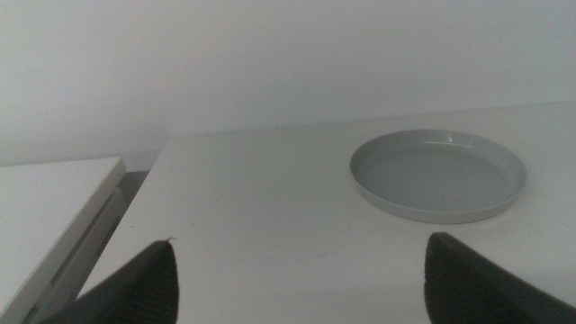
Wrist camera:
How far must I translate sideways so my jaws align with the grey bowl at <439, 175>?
177 mm right.
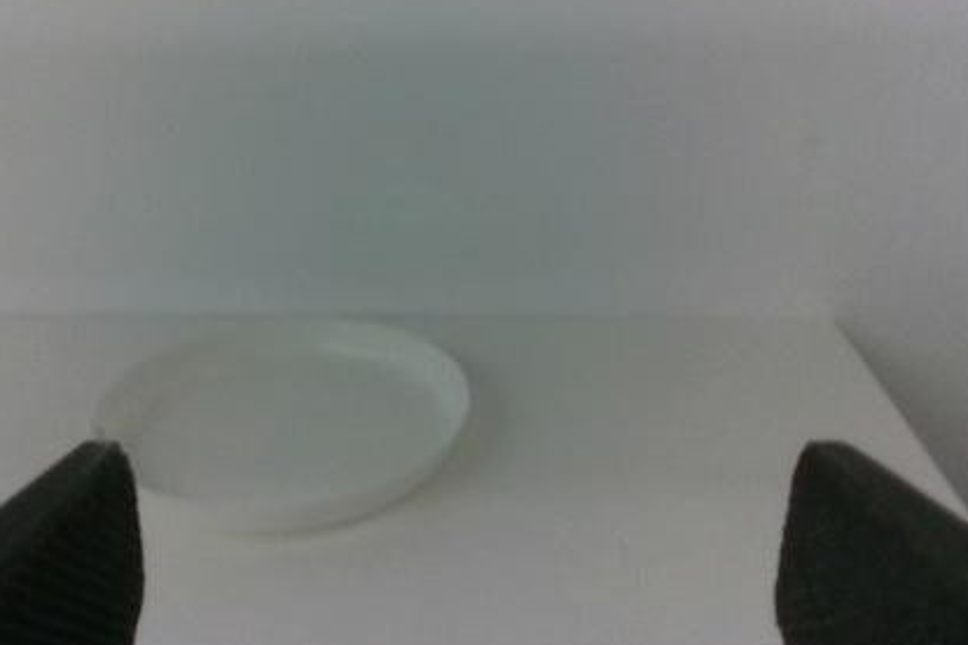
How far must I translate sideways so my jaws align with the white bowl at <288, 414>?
69 mm left.
